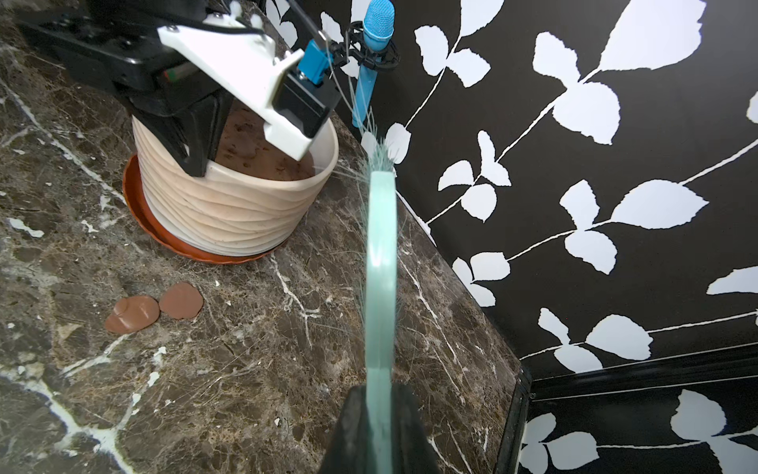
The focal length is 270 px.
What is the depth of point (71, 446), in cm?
22.7
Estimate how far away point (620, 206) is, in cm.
45.8
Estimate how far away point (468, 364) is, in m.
0.542
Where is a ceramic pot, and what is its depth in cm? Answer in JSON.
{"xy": [233, 213], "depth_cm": 27.3}
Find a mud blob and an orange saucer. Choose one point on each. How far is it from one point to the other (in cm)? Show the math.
Mud blob: pixel (135, 313), depth ≈ 28.7 cm
Orange saucer: pixel (148, 222), depth ≈ 32.0 cm
Difference across the image ≈ 9.5 cm
Depth difference = 32.0 − 28.7 = 3.3 cm
Total distance = √(difference across the image² + depth difference²) = √(9.5² + 3.3²) = 10.1 cm
